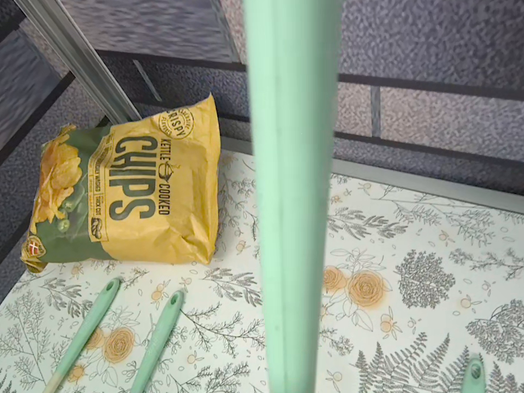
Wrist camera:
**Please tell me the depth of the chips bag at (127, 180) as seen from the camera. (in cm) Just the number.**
43.1

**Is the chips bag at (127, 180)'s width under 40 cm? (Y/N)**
Y

